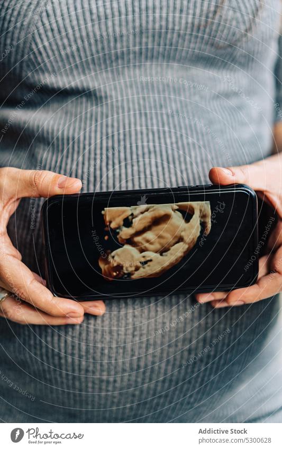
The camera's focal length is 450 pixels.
From this vantage point, how far off is pixel (226,360)? Answer in a sentence.
Answer:
Pixel (226,360) appears at a camera distance of 35.7 cm.
From this vantage point, how far off is pixel (57,284)? Answer in a sentence.
Answer:
Pixel (57,284) appears at a camera distance of 32.6 cm.
From this vantage point, how far off is the black smartphone at (151,241)? Answer in a sentence.
Answer:
The black smartphone at (151,241) appears at a camera distance of 32.0 cm.
From this vantage point, how far off is pixel (17,349)? Answer in a sentence.
Answer:
Pixel (17,349) appears at a camera distance of 35.6 cm.
From this vantage point, how far off is pixel (89,367)? Answer in a sentence.
Answer:
Pixel (89,367) appears at a camera distance of 34.9 cm.
How far does pixel (89,367) sit from the black smartphone at (151,241)? Answer in a sentence.
Answer:
Measured point to point, the black smartphone at (151,241) and pixel (89,367) are 11.2 cm apart.
